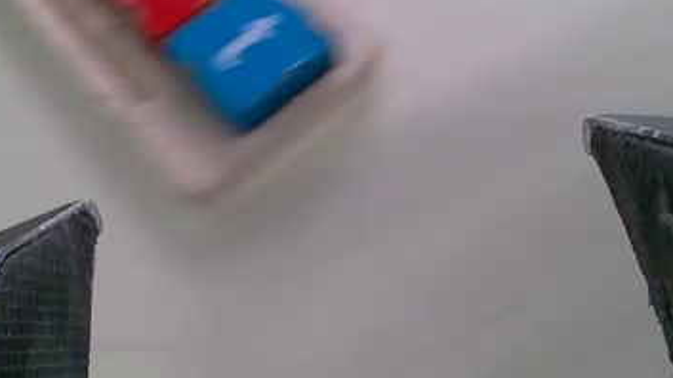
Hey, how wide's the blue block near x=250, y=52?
1.2 in
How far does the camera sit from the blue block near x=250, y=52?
6.8 in
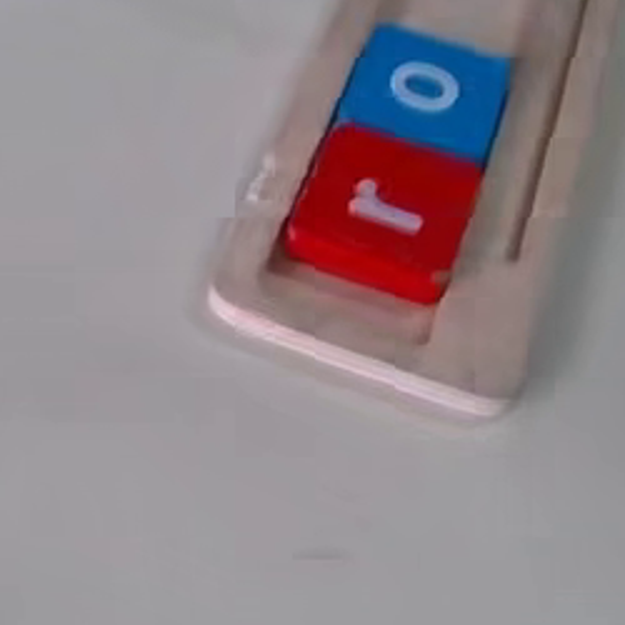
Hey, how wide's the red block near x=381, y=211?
1.2 in
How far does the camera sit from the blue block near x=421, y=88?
7.9 in
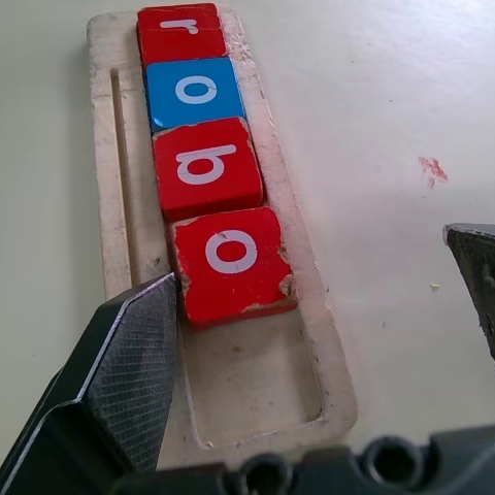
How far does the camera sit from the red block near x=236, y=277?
4.2 in
